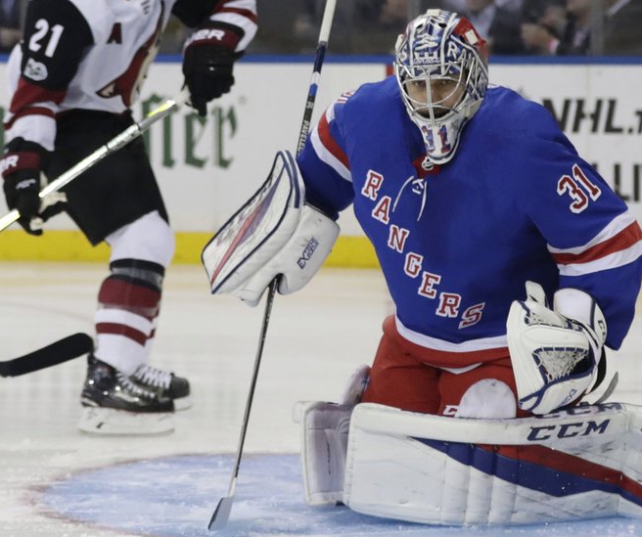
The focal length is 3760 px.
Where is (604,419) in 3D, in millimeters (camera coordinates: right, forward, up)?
(463, 6144, -247)

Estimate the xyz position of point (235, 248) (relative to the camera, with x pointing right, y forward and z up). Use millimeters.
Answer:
(-150, 6609, 34)

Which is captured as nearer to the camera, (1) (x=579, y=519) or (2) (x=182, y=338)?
(1) (x=579, y=519)

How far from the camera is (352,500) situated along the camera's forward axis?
6.16 meters

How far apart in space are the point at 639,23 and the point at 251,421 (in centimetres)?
578

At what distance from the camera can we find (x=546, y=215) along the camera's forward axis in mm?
5862

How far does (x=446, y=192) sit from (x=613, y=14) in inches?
302

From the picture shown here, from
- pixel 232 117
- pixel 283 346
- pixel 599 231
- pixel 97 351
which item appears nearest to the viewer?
pixel 599 231

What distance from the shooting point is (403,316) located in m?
6.33

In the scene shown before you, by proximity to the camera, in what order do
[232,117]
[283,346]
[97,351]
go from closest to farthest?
[97,351] → [283,346] → [232,117]

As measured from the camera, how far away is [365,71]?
1385 centimetres

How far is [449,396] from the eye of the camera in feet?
20.6

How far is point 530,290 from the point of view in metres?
5.88

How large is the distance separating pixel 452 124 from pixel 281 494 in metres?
0.99

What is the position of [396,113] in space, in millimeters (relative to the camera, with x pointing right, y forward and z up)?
(124, 6140, 252)

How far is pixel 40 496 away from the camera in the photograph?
663 centimetres

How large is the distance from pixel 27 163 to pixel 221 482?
1.11m

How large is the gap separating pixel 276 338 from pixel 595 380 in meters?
4.67

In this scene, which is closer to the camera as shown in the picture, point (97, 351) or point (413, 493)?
point (413, 493)

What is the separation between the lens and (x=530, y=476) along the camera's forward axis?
6.07m

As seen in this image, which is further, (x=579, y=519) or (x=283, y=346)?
(x=283, y=346)

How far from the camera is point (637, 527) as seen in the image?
239 inches

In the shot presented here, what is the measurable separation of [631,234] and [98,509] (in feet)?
3.60
